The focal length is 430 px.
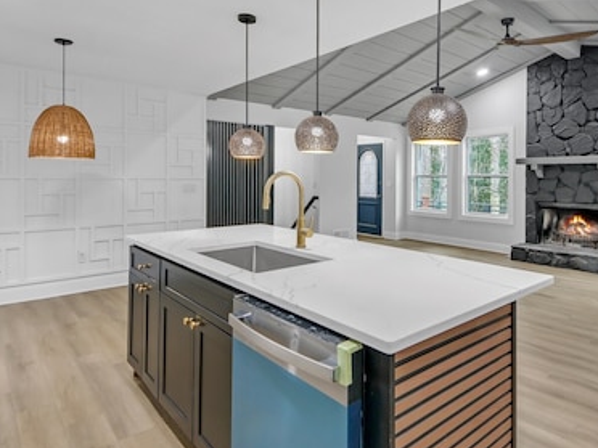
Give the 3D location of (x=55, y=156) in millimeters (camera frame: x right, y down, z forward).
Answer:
(-1537, -454, 2999)

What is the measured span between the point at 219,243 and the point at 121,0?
1.72m

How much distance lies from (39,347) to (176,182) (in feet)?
8.70

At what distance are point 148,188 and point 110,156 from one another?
0.58 metres

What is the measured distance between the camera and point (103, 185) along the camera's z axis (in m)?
5.34

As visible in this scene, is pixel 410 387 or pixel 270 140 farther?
pixel 270 140

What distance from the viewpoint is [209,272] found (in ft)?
6.30

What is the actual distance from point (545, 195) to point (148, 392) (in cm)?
614

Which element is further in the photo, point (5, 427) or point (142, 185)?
point (142, 185)

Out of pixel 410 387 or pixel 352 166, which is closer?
pixel 410 387

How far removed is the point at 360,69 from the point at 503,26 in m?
2.02

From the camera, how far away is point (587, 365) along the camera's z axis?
9.27 feet

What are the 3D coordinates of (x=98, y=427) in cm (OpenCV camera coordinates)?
(-102, 106, 251)

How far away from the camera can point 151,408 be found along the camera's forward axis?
2.68 metres

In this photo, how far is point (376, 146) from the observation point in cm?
935

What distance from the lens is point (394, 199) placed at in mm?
8803

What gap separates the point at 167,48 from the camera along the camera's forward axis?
3.90 metres

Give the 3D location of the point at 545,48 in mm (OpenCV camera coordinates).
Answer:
(3709, -2635, 5802)

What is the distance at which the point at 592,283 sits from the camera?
4.95 meters

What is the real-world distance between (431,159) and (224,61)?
525cm

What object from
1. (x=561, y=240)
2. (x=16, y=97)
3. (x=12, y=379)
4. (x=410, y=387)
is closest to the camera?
(x=410, y=387)

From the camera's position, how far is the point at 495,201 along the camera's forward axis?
7158 mm

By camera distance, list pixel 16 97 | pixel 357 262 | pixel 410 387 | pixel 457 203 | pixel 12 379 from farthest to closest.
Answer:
pixel 457 203
pixel 16 97
pixel 12 379
pixel 357 262
pixel 410 387
